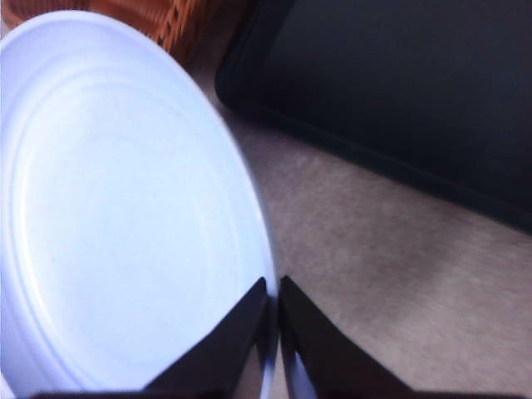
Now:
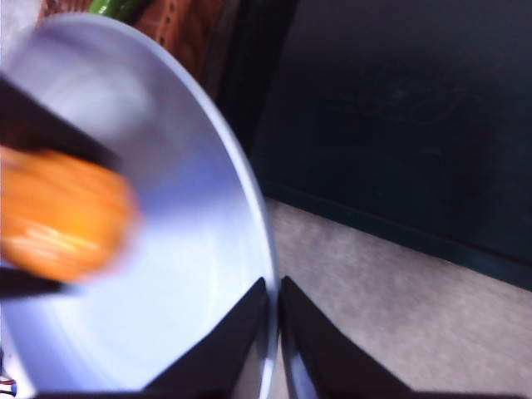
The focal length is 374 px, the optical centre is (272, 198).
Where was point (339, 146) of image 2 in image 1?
[350, 91]
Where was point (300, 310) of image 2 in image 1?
on the gripper
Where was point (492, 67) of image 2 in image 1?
[489, 45]
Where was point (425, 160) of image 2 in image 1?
[424, 111]
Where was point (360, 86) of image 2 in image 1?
[377, 41]
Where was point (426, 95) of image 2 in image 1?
[433, 58]
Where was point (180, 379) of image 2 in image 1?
on the gripper
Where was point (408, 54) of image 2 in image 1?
[423, 22]
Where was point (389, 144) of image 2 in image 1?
[395, 94]
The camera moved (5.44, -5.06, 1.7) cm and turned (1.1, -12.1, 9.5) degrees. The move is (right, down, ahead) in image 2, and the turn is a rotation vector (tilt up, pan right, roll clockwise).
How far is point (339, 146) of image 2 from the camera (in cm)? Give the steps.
In image 1: (350, 91)
Lens distortion: small
With the camera's turn undone = (350, 91) rotated by (-1.1, 12.1, -9.5) degrees = (416, 73)
Parallax in x = 416 - 339 = 77 px
Pixels from centre = 416 - 272 = 144 px
Depth = (focal length * move right - pixels from centre * move ahead) / parallax = (374 * 5.44 - 144 * 1.7) / 77 = (2034.56 - 244.8) / 77 = 1789.76 / 77 = 23.2 cm
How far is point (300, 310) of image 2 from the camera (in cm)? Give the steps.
In image 1: it moves with the camera, so can't triangulate
Depth ≈ 9.5 cm
